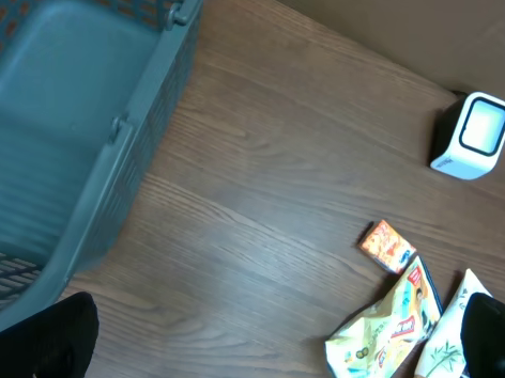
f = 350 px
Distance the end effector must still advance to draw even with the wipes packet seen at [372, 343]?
26.4 centimeters
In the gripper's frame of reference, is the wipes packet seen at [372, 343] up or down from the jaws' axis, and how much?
32.7 centimeters down
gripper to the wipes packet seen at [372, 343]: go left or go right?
right
